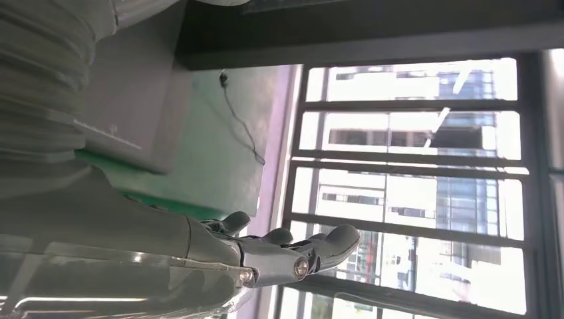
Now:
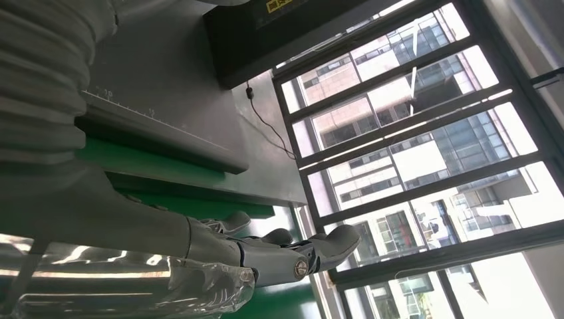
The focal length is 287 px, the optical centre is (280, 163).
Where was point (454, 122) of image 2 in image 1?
[461, 177]
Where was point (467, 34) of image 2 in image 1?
[514, 98]
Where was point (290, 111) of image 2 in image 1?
[308, 99]
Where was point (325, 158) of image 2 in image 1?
[323, 158]
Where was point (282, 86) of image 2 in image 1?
[312, 70]
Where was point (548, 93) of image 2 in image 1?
[561, 190]
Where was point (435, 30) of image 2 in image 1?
[486, 76]
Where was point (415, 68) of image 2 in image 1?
[447, 108]
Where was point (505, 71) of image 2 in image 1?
[531, 149]
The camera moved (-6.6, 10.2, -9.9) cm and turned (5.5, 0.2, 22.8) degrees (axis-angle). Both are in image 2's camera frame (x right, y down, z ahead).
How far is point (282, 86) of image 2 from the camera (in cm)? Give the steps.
Match in image 1: (312, 70)
Lens distortion: small
With the camera's turn undone = (312, 70) rotated by (-5.5, -0.2, -22.8) degrees = (278, 94)
Shift in y = 94 − 86 = 8 px, too small to triangulate
Depth by eye ≈ 280.8 cm
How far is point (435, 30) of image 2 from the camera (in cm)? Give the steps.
Match in image 1: (486, 76)
Lens distortion: small
With the camera's turn undone = (486, 76) rotated by (-5.5, -0.2, -22.8) degrees = (435, 36)
Shift in y = 36 − 30 = 6 px, too small to triangulate
Depth by eye ≈ 224.3 cm
